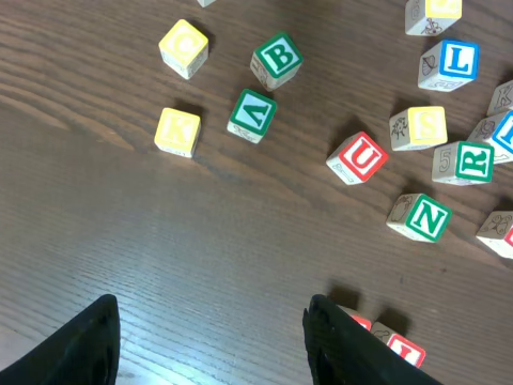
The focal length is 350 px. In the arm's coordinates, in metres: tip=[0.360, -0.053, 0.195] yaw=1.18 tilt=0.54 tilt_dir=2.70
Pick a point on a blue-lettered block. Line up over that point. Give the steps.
Blue-lettered block: pixel (504, 129)
Where the gripper would land: (201, 250)
Error right in the picture ~ 0.240 m
Error up in the picture ~ 0.100 m
Picture right, in the arm's axes = (cos(yaw), sin(yaw)) = (cos(1.18), sin(1.18)) = (0.381, 0.925)
Picture up, in the arm's axes = (-sin(yaw), cos(yaw)) = (-0.925, 0.381)
Move = error right * picture right + error up * picture up = 0.240 * (0.381, 0.925) + 0.100 * (-0.925, 0.381) = (-0.001, 0.260) m
New position = tip + move = (0.360, -0.053) + (-0.001, 0.260) = (0.359, 0.207) m
Length of the move = sqrt((-0.001)**2 + 0.260**2) = 0.260 m
Lined up before moving (within 0.02 m)? 0.260 >= 0.02, so no
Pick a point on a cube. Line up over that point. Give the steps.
Cube: pixel (448, 64)
Where the gripper would land: (201, 250)
Error right in the picture ~ 0.197 m
Error up in the picture ~ 0.152 m
Picture right, in the arm's axes = (cos(yaw), sin(yaw)) = (cos(1.18), sin(1.18)) = (0.381, 0.925)
Picture up, in the arm's axes = (-sin(yaw), cos(yaw)) = (-0.925, 0.381)
Move = error right * picture right + error up * picture up = 0.197 * (0.381, 0.925) + 0.152 * (-0.925, 0.381) = (-0.066, 0.240) m
New position = tip + move = (0.360, -0.053) + (-0.066, 0.240) = (0.294, 0.187) m
Length of the move = sqrt((-0.066)**2 + 0.240**2) = 0.249 m
Lined up before moving (within 0.02 m)? 0.249 >= 0.02, so no
